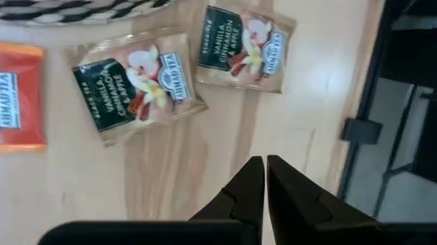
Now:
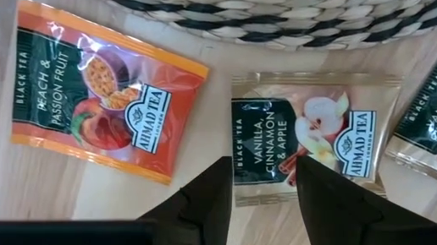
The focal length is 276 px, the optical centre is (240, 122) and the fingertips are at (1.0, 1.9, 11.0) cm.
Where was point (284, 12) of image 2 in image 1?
out of view
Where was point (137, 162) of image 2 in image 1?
[6, 140]
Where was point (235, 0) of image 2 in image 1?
out of view
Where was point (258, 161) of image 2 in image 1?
[110, 109]
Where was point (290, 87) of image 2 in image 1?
[112, 49]
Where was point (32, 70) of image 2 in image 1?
out of view
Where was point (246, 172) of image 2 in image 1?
[105, 120]
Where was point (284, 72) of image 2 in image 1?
[105, 39]
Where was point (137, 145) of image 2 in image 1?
[1, 125]
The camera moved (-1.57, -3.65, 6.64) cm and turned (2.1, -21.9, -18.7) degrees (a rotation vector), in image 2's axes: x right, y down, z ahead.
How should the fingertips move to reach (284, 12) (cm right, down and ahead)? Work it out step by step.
Same point in image 1: out of view, so can't triangulate
Depth by eye: about 11.1 cm
Right of the camera = (x - centre x) * depth / focal length = (284 - 240) * 11.1 / 276 = 1.8 cm
Down from the camera = (y - centre y) * depth / focal length = (12 - 122) * 11.1 / 276 = -4.4 cm
Offset = (right, down, depth) - fingertips = (1.8, -4.4, 11.1) - (1.0, 1.9, 11.0) = (0.8, -6.3, 0.1) cm
Between the fingers? no
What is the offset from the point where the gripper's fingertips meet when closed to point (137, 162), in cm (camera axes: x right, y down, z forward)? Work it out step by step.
Same point in image 1: (6, 140)
Lens distortion: small
Without the rotation = (6, 140) rotated by (-2.1, 21.9, 18.7) degrees = (151, 100)
Parallax in y = 100 - 162 = -62 px
Pixels from centre = 100 - 122 = -22 px
Depth = (focal length * move down - pixels from centre * move ahead) / parallax = (276 * (-3.65) - (-22) * 6.64) / (-62) = (-1007.4 - (-146.08)) / (-62) = -861.32 / (-62) = 13.9 cm
Right of the camera = (x - centre x) * depth / focal length = (137 - 240) * 13.9 / 276 = -5.2 cm
Down from the camera = (y - centre y) * depth / focal length = (162 - 122) * 13.9 / 276 = 2.0 cm
Offset = (right, down, depth) - fingertips = (-5.2, 2.0, 13.9) - (1.0, 1.9, 11.0) = (-6.2, 0.1, 2.9) cm
Between the fingers? no
